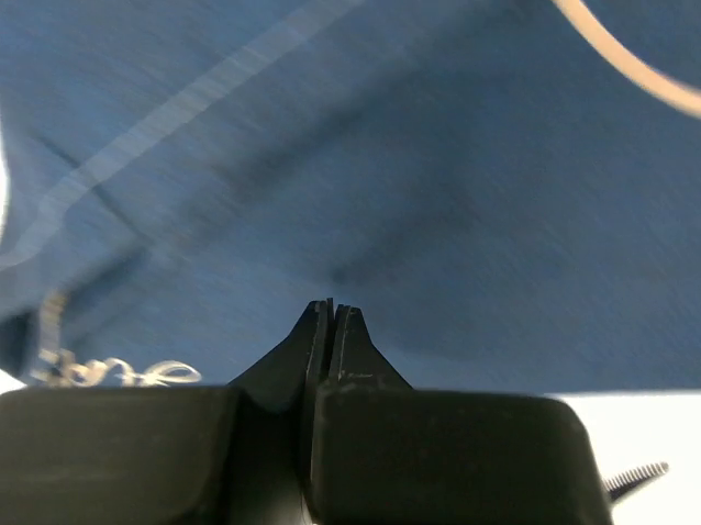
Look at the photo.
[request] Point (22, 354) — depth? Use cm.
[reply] It's 19.1 cm away.
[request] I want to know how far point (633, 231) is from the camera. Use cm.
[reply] Around 14.3 cm.
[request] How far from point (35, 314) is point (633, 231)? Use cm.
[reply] Roughly 23.5 cm in a straight line.
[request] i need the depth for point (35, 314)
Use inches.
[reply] Maybe 7.2 in.
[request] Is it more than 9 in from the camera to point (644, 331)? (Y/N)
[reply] N.
